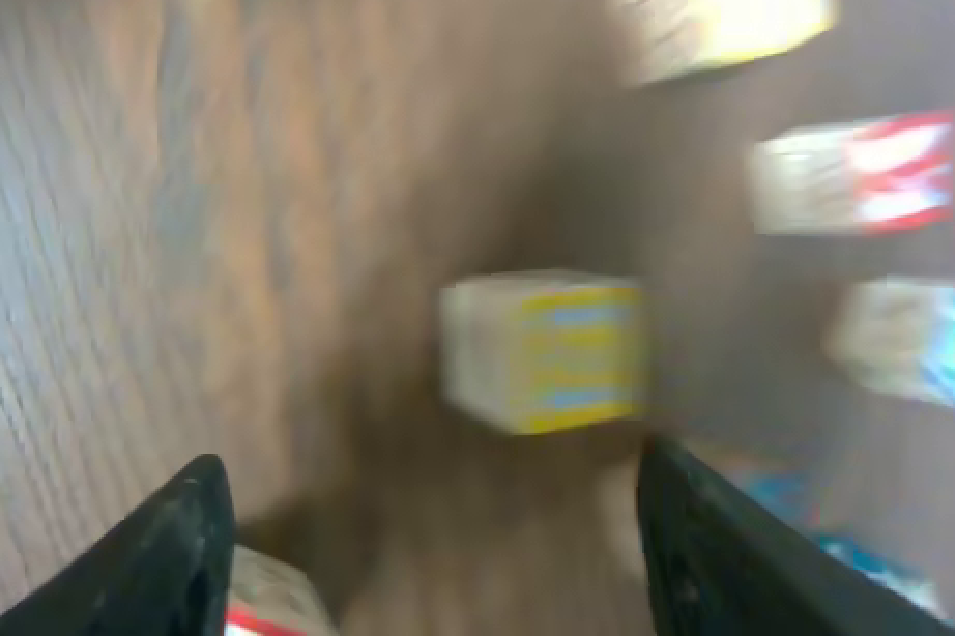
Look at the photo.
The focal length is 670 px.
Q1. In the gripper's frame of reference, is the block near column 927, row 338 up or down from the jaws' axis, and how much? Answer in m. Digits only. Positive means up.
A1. -0.035

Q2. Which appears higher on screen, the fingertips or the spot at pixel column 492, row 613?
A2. the fingertips

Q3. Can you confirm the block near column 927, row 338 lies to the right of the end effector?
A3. yes

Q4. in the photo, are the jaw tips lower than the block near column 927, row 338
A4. yes

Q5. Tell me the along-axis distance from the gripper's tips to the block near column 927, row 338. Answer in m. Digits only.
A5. 0.104

